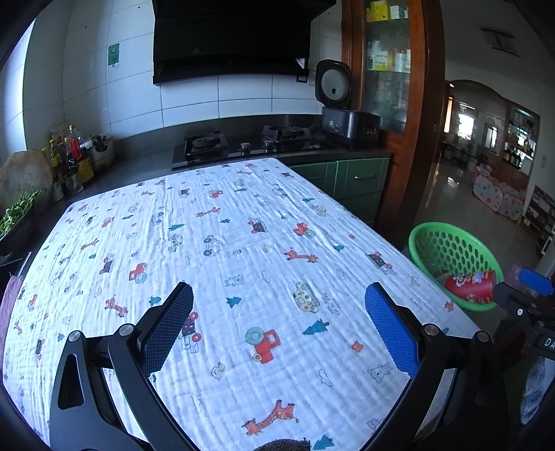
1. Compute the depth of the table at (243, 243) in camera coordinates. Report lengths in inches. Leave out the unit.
13.4
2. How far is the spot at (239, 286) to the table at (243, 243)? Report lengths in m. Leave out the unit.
0.090
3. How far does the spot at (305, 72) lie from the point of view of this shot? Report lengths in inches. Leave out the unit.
42.0
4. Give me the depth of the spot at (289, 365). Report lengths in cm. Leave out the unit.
17.9
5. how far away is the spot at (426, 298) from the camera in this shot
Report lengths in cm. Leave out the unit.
23.6
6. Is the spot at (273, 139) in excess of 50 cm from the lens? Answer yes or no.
yes
